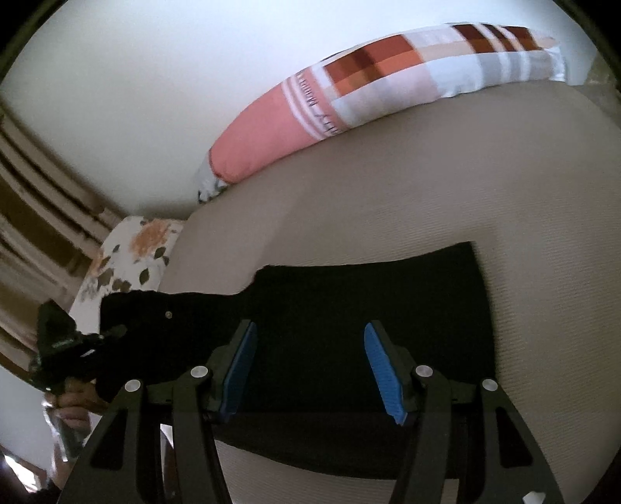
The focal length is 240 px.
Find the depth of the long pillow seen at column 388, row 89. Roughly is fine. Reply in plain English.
The estimated depth of the long pillow seen at column 388, row 89 from the camera is 32 centimeters.

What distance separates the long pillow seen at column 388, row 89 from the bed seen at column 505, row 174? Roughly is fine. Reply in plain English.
The direct distance between the long pillow seen at column 388, row 89 and the bed seen at column 505, row 174 works out to 25 centimeters.

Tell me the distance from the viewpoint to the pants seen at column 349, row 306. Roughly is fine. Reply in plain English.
Looking through the camera, the pants seen at column 349, row 306 is about 24 centimeters away.

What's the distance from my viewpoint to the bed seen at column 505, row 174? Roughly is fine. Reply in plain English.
The range from the camera to the bed seen at column 505, row 174 is 21 centimeters.

